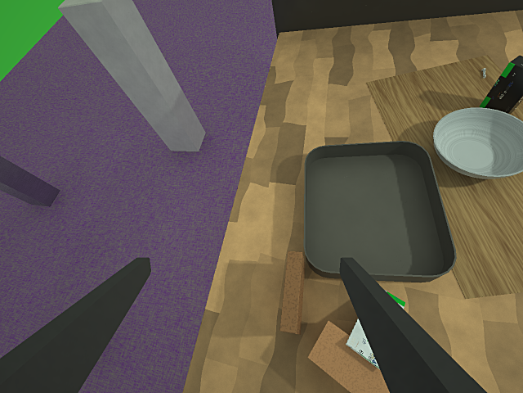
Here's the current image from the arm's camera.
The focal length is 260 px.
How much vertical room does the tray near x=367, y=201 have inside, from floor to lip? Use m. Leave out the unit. 0.045
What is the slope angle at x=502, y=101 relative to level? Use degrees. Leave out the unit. 90
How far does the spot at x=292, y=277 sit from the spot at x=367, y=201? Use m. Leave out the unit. 0.255
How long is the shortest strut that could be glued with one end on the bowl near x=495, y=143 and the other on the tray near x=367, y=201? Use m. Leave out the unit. 0.018
